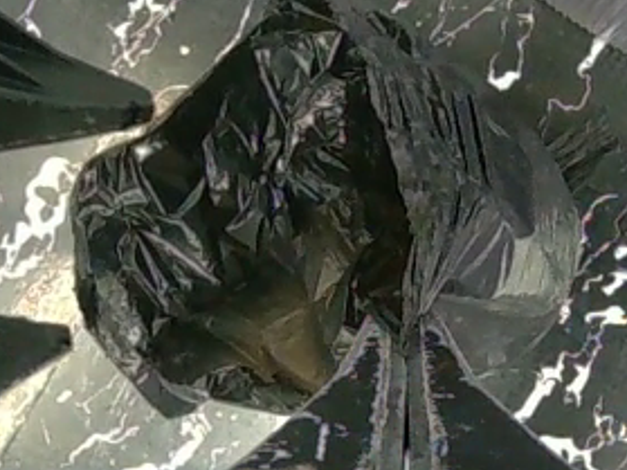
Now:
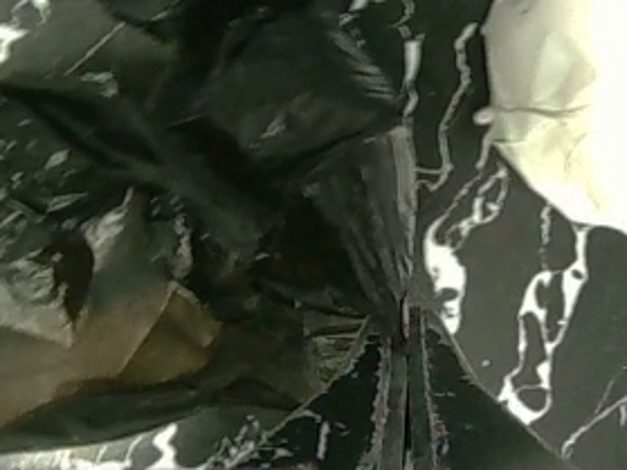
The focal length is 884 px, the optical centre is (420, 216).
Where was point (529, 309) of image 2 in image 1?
out of view
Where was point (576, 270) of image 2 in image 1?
out of view
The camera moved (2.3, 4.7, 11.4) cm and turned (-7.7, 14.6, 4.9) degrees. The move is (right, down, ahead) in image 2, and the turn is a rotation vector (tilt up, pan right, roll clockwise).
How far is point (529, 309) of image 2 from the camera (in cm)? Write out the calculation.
In image 1: out of view, so can't triangulate
Depth ~ 41.2 cm
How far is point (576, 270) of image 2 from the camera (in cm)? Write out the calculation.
In image 1: out of view, so can't triangulate
Depth ~ 41.4 cm
